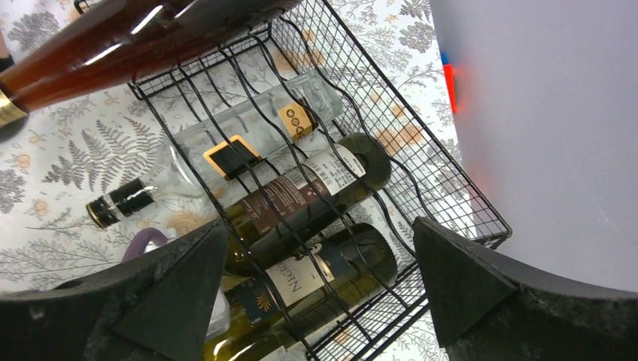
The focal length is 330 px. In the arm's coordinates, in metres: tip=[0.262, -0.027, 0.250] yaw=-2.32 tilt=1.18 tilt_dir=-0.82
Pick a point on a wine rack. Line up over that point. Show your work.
Wine rack: pixel (457, 210)
Spot straight below the gripper: (292, 256)
Error right in the image ≈ 0.230 m
Error up in the image ≈ 0.069 m
Image right, in the arm's axes = (cos(yaw), sin(yaw)) = (cos(-2.32), sin(-2.32)) = (-0.681, -0.732)
Image up, in the arm's axes = (-sin(yaw), cos(yaw)) = (0.732, -0.681)
Move = error right × image right + error up × image up = 0.230 × (-0.681, -0.732) + 0.069 × (0.732, -0.681) = (-0.106, -0.215) m
Target = tip + move = (0.262, -0.027) + (-0.106, -0.215) = (0.156, -0.242) m
Distance to move = √((-0.106)² + (-0.215)²) = 0.240 m
Lined up before moving (within 0.02 m)? 0.240 ≥ 0.02, so no
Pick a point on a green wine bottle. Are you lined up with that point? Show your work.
Green wine bottle: pixel (268, 240)
Spot straight below the gripper: (292, 256)
Error right in the image ≈ -0.023 m
Error up in the image ≈ 0.013 m
Image right, in the arm's axes = (cos(yaw), sin(yaw)) = (cos(-2.32), sin(-2.32)) = (-0.681, -0.732)
Image up, in the arm's axes = (-sin(yaw), cos(yaw)) = (0.732, -0.681)
Move = error right × image right + error up × image up = -0.023 × (-0.681, -0.732) + 0.013 × (0.732, -0.681) = (0.025, 0.008) m
Target = tip + move = (0.262, -0.027) + (0.025, 0.008) = (0.287, -0.019) m
Distance to move = √(0.025² + 0.008²) = 0.026 m
Lined up (within 0.02 m)? 0.026 ≥ 0.02, so no
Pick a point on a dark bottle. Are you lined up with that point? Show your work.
Dark bottle: pixel (136, 37)
Spot straight below the gripper: (292, 256)
Error right in the image ≈ -0.133 m
Error up in the image ≈ 0.159 m
Image right, in the arm's axes = (cos(yaw), sin(yaw)) = (cos(-2.32), sin(-2.32)) = (-0.681, -0.732)
Image up, in the arm's axes = (-sin(yaw), cos(yaw)) = (0.732, -0.681)
Move = error right × image right + error up × image up = -0.133 × (-0.681, -0.732) + 0.159 × (0.732, -0.681) = (0.207, -0.011) m
Target = tip + move = (0.262, -0.027) + (0.207, -0.011) = (0.469, -0.038) m
Distance to move = √(0.207² + (-0.011)²) = 0.207 m
Lined up (within 0.02 m)? 0.207 ≥ 0.02, so no
